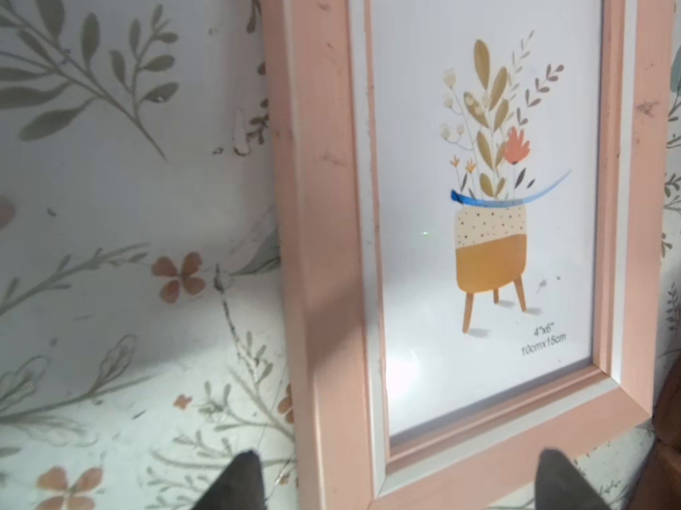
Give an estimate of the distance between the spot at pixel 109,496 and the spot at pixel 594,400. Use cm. The direct distance between the spot at pixel 109,496 and the spot at pixel 594,400 works out to 16.3 cm.
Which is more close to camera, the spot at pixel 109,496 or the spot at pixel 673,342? When the spot at pixel 109,496 and the spot at pixel 673,342 are compared by distance to the camera, the closer is the spot at pixel 109,496.
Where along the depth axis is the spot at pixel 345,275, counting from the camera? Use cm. Looking through the camera, the spot at pixel 345,275 is about 12.4 cm away.
